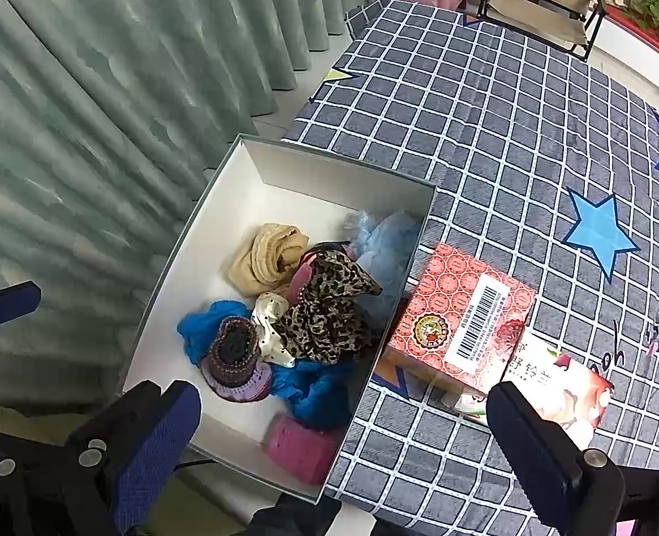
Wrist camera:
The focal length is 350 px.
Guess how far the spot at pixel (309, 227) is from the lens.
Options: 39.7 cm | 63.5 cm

39.7 cm

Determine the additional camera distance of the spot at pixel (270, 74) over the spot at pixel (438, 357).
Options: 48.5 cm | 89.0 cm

89.0 cm

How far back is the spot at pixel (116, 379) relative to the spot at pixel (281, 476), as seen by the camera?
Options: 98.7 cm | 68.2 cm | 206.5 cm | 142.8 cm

68.2 cm

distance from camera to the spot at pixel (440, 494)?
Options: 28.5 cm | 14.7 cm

28.5 cm

